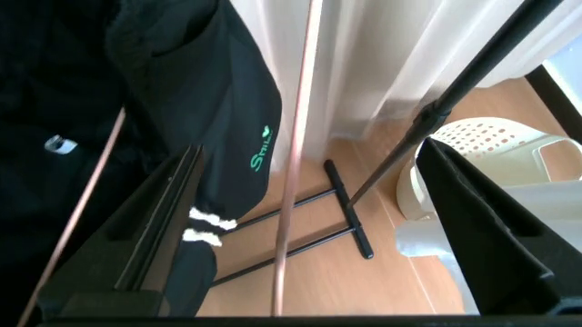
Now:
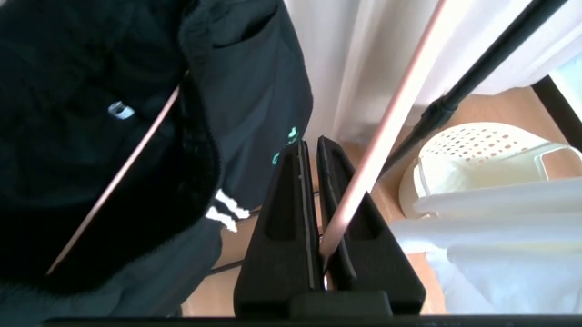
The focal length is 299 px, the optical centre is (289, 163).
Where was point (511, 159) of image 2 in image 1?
[509, 153]
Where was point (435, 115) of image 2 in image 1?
[427, 121]
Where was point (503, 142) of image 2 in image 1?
[499, 136]
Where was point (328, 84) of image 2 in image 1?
[315, 86]
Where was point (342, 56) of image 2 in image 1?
[327, 56]
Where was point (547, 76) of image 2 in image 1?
[541, 66]
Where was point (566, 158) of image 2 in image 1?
[565, 151]
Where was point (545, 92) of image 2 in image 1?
[539, 82]
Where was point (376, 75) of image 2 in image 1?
[366, 74]
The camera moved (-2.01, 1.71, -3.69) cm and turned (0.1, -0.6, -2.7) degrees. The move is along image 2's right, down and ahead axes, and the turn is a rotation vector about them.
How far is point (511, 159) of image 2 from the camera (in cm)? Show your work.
Same point in image 1: (509, 153)
Lens distortion: small
Without the rotation = (509, 153) rotated by (-0.1, 0.6, 2.7) degrees = (514, 164)
Parallax in y = 164 − 159 = 5 px, too small to triangulate
Depth ≈ 102.7 cm
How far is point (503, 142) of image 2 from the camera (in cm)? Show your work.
Same point in image 1: (499, 136)
Lens distortion: small
Without the rotation = (499, 136) rotated by (-0.1, 0.6, 2.7) degrees = (505, 146)
Parallax in y = 146 − 142 = 4 px, too small to triangulate
Depth ≈ 101.2 cm
